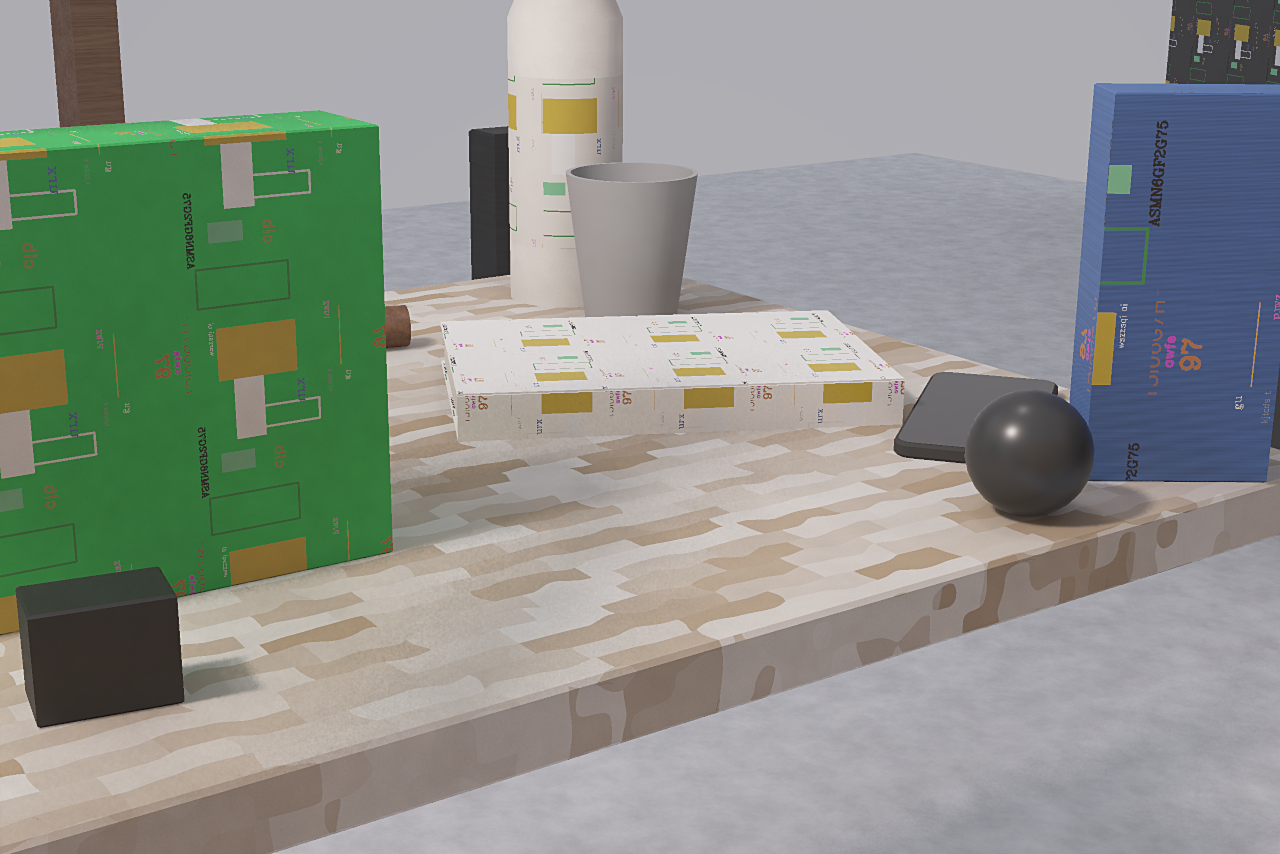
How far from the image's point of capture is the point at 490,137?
3.088 meters

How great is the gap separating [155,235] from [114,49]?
6.316 ft

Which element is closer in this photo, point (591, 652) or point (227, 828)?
point (227, 828)

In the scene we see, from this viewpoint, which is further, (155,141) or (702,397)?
(702,397)

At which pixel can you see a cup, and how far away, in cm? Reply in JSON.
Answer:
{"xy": [631, 235], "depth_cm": 112.7}

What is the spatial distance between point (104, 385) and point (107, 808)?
0.185 metres

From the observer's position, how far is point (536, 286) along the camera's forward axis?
121.5cm

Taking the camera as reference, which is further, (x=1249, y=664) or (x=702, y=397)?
(x=1249, y=664)

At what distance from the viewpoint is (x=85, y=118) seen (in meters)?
2.477

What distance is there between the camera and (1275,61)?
539.6cm

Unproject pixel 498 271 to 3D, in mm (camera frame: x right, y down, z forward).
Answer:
(-243, -268, 3146)

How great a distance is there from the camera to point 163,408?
2.292ft

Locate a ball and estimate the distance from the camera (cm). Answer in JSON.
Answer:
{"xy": [1029, 453], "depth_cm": 79.0}

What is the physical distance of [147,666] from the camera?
620mm

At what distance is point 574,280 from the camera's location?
3.969ft

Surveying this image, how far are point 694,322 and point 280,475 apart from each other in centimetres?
38.8

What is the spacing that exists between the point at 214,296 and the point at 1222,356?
461 mm

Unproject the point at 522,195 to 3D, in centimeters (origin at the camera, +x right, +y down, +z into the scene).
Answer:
(-7.7, -15.3, 120.5)

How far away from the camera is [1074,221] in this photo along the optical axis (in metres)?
5.737
